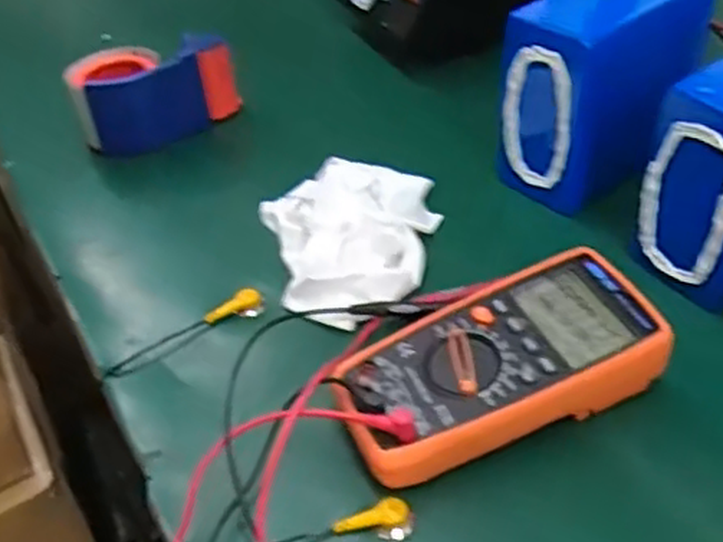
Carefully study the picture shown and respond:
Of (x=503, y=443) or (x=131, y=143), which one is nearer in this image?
(x=503, y=443)

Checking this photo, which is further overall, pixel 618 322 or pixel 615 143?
pixel 615 143

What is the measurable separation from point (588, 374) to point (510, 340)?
0.05 metres

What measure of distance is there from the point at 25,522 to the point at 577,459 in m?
0.46

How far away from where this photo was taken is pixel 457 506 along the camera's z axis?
0.46 metres

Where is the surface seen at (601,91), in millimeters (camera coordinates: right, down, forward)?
(166, -124, 568)

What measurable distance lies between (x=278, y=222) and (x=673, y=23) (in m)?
0.32

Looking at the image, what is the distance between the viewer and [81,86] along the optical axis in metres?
0.69

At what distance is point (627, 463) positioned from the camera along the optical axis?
47.0cm

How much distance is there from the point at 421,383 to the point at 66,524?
0.40 meters

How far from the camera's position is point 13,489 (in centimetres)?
65.7

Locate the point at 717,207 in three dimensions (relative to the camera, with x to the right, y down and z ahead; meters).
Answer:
(0.212, -0.038, 0.492)

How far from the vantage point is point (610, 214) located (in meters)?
0.62

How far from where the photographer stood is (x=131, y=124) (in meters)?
0.71

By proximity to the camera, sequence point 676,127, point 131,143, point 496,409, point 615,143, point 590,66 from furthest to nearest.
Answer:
1. point 131,143
2. point 615,143
3. point 590,66
4. point 676,127
5. point 496,409

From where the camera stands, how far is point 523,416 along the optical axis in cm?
45.4

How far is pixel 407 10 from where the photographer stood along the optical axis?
77.8cm

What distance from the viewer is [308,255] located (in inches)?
22.35

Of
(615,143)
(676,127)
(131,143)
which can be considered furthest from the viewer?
(131,143)

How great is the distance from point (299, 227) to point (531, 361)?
0.692 ft

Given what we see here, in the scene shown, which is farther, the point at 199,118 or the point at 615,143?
the point at 199,118

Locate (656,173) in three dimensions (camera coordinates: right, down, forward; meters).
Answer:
(0.186, -0.062, 0.520)

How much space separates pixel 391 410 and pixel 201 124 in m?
0.39
